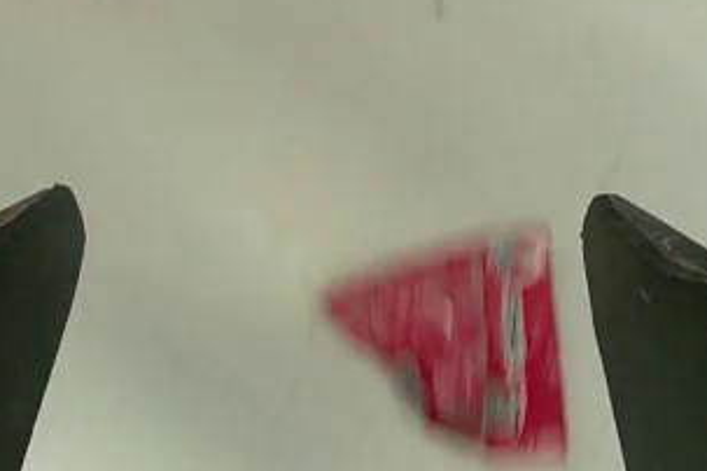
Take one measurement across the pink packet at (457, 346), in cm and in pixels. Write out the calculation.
Actual size: about 7.3 cm
Opposite edges: (377, 354), (556, 338)
Size in the image = sqrt((556 - 377)^2 + (354 - 338)^2) = 180 px
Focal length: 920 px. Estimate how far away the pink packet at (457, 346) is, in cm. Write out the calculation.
Depth = focal length * actual size / size in the image = 920 * 7.3 / 180 = 37.3 cm
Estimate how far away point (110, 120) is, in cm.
38.7
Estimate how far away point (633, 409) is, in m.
0.124
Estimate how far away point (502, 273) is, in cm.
37.9
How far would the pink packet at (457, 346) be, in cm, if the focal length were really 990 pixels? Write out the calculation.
Depth = focal length * actual size / size in the image = 990 * 7.3 / 180 = 40.1 cm
